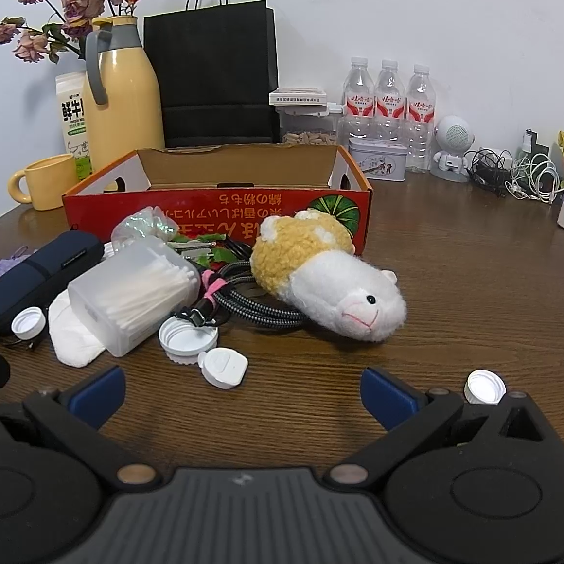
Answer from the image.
1. How far should the jaws open to grab the white flip cap @ (223, 367)? Tell me briefly.
0.031 m or so.
2. What's the distance from my viewpoint to the plush hamster? Answer in a sentence.
It's about 0.238 m away.
3. Please compute the straight-line distance between the plush hamster @ (304, 259) and the white flip cap @ (223, 367). Tell me briefly.
About 0.088 m, straight-line.
4. Distance of the white flip cap @ (223, 367) from the lens? Tell me briefly.
0.221 m or so.
5. Length of the plush hamster (longest side)? Tell me briefly.
around 0.118 m
